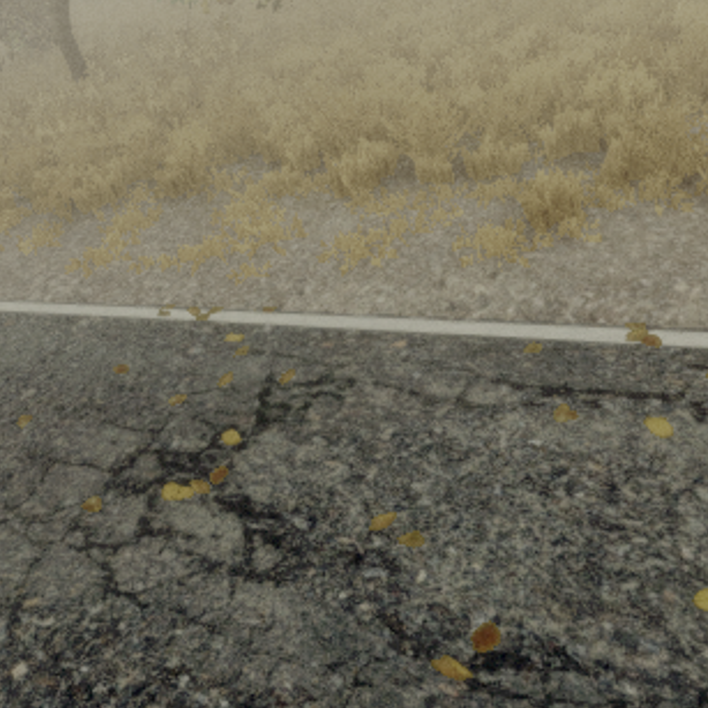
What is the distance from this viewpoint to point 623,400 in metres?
4.38

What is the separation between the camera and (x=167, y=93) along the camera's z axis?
10887 mm

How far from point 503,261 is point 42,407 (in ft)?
12.4

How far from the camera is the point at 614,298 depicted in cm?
540

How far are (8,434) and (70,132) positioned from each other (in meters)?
6.86

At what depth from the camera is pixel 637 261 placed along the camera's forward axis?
18.8 feet

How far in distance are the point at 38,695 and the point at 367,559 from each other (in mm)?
1731

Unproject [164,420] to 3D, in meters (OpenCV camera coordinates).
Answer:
(-1.32, 0.46, 4.93)

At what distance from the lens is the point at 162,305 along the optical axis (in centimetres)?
652

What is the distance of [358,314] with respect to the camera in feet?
18.6

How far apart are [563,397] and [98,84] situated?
10674 mm

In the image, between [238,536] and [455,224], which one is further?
[455,224]

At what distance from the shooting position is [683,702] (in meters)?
3.00

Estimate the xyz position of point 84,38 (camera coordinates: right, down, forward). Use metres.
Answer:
(-6.65, -7.77, 17.17)

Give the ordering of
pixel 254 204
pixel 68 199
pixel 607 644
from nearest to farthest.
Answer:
pixel 607 644 < pixel 254 204 < pixel 68 199

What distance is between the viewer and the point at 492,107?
757 centimetres

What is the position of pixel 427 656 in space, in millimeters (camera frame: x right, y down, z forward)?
(291, 1295, 3282)

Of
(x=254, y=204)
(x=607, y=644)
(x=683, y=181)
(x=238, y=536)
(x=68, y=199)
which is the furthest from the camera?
(x=68, y=199)

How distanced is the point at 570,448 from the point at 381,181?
14.2 feet

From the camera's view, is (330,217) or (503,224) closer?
(503,224)

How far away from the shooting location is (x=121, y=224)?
8063 mm

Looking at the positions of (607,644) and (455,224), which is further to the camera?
(455,224)

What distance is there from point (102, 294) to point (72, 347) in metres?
1.12
